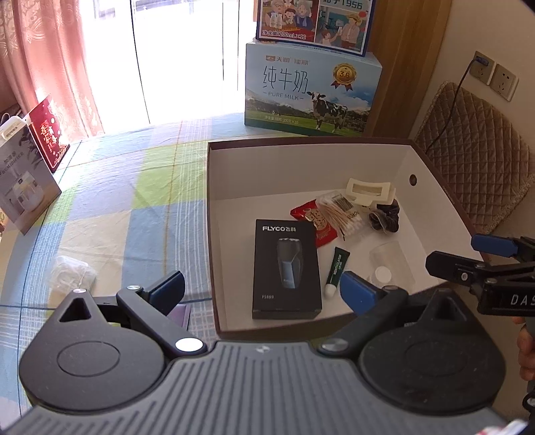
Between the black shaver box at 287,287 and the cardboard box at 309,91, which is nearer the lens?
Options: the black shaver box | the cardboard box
the black shaver box

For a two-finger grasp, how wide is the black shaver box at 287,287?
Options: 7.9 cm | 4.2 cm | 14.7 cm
7.9 cm

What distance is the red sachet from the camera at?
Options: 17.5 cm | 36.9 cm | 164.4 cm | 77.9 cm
36.9 cm

